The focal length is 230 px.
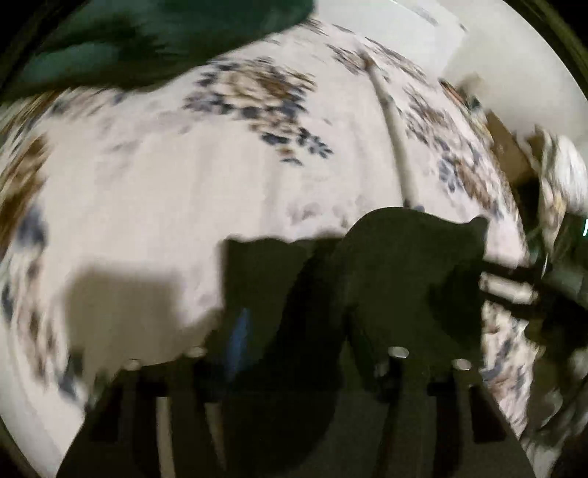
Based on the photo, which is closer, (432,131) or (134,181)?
(134,181)

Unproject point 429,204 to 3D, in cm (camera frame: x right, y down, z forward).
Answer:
(17.7, -5.9, 25.8)

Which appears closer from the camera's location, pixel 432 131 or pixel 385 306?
pixel 385 306

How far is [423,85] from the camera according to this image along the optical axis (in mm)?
571

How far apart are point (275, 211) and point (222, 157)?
2.93 inches

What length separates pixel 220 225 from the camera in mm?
168

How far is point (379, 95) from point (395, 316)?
41.1 cm

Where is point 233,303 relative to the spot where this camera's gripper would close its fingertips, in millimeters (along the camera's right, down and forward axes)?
(-43, 2, 16)

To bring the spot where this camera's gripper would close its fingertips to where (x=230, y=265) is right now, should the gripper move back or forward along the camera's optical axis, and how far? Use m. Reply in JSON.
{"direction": "forward", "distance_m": 0.027}

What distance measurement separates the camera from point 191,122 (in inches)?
7.62

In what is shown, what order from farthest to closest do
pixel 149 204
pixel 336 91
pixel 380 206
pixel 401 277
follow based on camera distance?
pixel 336 91 > pixel 380 206 > pixel 401 277 > pixel 149 204

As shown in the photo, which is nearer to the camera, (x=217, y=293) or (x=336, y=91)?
(x=217, y=293)

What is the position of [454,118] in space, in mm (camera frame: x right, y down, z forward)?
(540, -449, 530)

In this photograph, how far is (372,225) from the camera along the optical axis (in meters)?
0.180

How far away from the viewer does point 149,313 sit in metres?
0.129

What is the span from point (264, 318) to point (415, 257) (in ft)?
0.481

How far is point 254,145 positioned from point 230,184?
0.181 ft

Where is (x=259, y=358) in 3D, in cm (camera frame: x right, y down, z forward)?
(-2.4, 7.0, 13.2)

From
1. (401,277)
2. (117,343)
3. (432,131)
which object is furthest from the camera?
(432,131)

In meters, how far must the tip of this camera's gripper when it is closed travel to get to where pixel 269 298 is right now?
0.027

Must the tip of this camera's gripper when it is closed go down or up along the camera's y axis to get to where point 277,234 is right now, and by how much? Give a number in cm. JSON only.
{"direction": "up", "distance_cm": 4.7}

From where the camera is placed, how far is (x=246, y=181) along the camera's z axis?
0.619 ft

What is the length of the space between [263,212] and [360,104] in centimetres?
28.0

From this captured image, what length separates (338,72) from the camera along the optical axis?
344 mm

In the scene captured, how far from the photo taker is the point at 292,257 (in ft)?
0.550

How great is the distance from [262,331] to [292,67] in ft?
1.327

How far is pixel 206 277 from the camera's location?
15.1 centimetres
